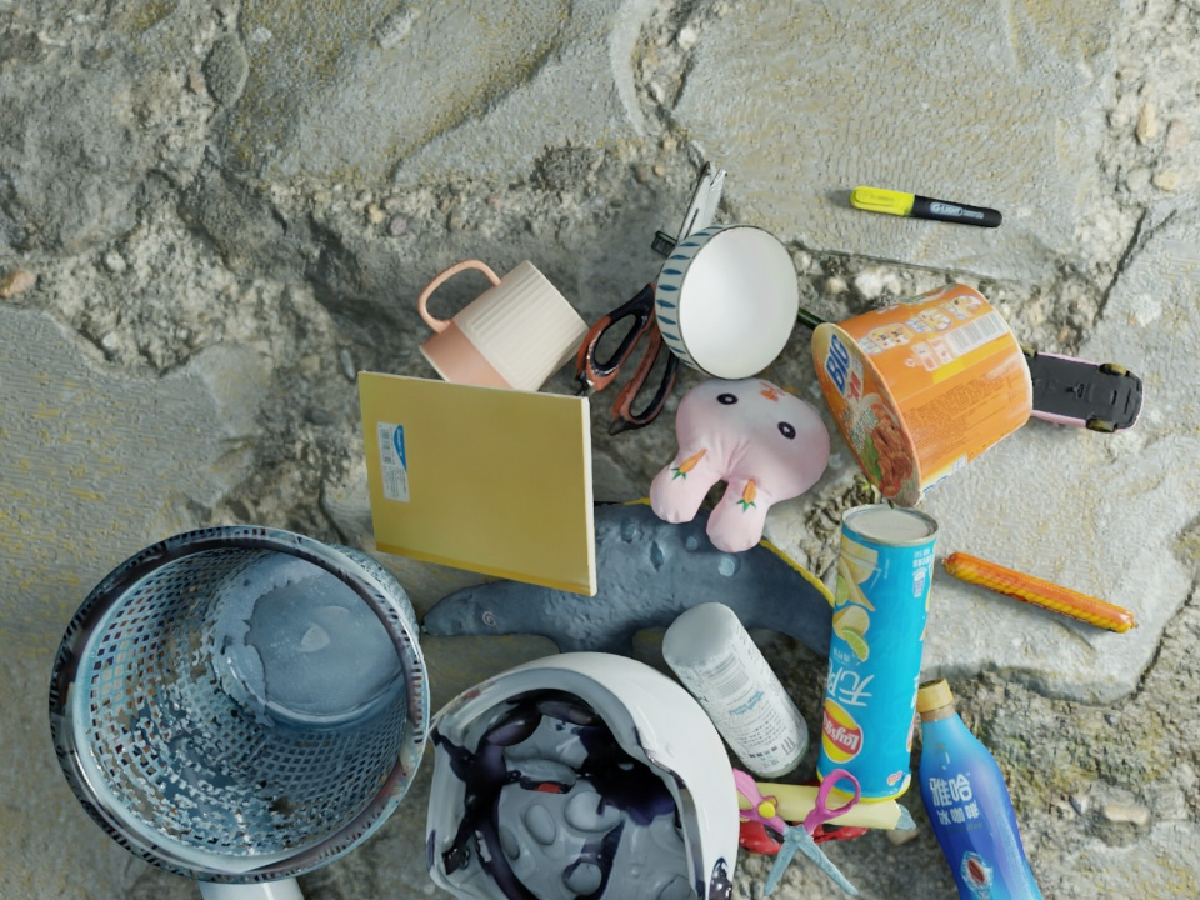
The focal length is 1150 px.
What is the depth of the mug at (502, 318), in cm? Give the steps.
Opposite edges: (425, 323), (586, 323)
Real span ≈ 12.2 cm
Span in the image = 586 − 425 = 161 px
Depth = focal length × real span / span in the image = 1150 × 12.2 / 161 = 87.1 cm
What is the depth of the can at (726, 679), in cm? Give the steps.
Opposite edges: (682, 613), (797, 767)
Real span ≈ 14.1 cm
Span in the image = √((797 − 682)² + (767 − 613)²) = 192 px
Depth = focal length × real span / span in the image = 1150 × 14.1 / 192 = 84.5 cm
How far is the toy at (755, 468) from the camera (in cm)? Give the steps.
Opposite edges: (794, 395), (713, 545)
Real span ≈ 12.8 cm
Span in the image = √((794 − 713)² + (545 − 395)²) = 170 px
Depth = focal length × real span / span in the image = 1150 × 12.8 / 170 = 86.6 cm
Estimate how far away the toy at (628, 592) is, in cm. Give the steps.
Opposite edges: (422, 618), (831, 621)
Real span ≈ 31.2 cm
Span in the image = √((831 − 422)² + (621 − 618)²) = 409 px
Depth = focal length × real span / span in the image = 1150 × 31.2 / 409 = 87.7 cm
